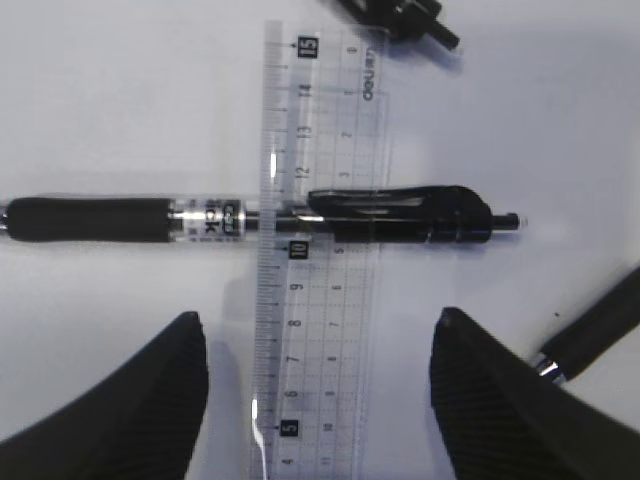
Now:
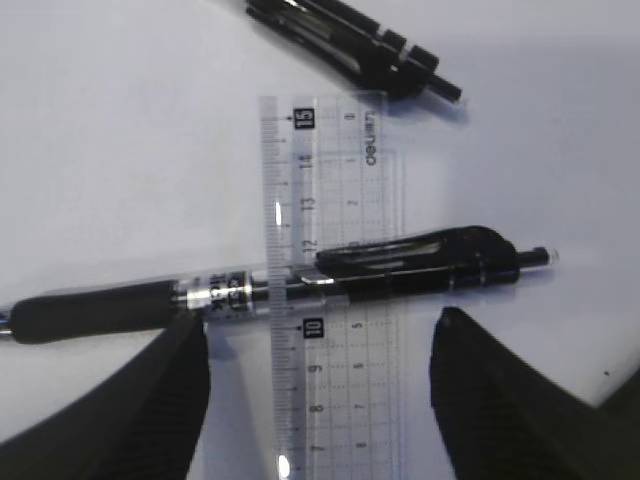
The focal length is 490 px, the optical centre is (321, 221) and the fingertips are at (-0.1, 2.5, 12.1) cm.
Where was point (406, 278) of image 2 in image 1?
[388, 225]
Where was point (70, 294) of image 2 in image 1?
[67, 198]
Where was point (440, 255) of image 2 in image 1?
[422, 208]
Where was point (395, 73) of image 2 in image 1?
[399, 14]
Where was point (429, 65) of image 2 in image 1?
[432, 10]
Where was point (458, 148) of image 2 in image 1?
[449, 97]
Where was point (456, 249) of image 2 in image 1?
[438, 205]
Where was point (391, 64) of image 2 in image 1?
[396, 5]
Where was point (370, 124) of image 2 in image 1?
[370, 60]
